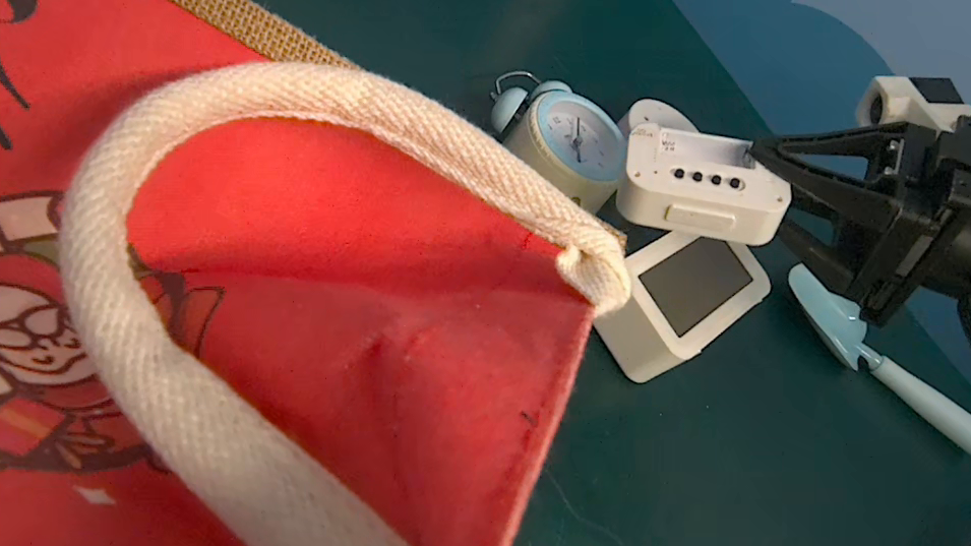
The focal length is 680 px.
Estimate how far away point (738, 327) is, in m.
0.52
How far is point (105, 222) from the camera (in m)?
0.14
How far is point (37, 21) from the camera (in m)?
0.20
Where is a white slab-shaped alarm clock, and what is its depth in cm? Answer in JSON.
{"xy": [694, 190], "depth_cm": 38.1}
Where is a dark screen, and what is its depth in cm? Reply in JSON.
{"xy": [686, 291], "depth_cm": 45.7}
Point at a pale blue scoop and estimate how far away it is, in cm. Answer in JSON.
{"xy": [896, 379], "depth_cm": 56.6}
